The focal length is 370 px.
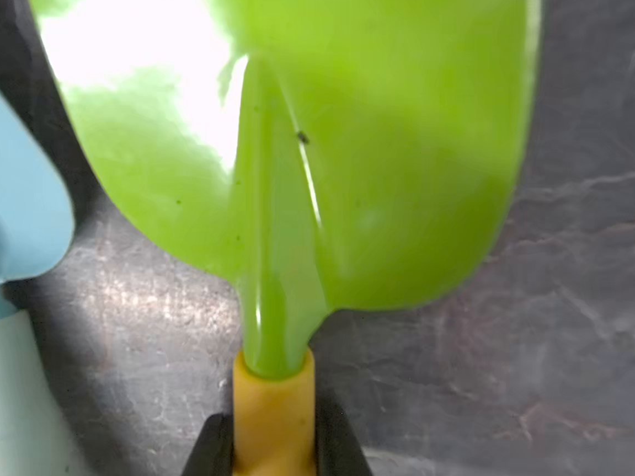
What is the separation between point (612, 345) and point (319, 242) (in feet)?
0.228

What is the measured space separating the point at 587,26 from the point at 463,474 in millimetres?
99

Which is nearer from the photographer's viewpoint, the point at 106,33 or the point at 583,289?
the point at 106,33

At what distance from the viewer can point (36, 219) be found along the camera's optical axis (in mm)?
82

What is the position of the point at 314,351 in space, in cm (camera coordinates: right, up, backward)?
(-0.1, -2.7, -9.5)

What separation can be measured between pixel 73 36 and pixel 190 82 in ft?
0.071

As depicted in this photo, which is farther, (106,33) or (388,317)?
(388,317)

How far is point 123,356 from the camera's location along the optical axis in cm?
9.9

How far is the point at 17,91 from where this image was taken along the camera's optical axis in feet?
0.257

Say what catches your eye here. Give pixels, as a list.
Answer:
- green shovel (352, 140)

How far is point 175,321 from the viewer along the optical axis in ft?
0.310

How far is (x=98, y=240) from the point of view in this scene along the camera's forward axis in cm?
8.9

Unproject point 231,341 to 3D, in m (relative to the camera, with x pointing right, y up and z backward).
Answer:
(-0.023, -0.025, -0.095)

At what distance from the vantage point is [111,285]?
0.092 metres

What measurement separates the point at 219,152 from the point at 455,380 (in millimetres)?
75

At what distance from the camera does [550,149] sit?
0.079m

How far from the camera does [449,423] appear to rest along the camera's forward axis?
3.92 inches
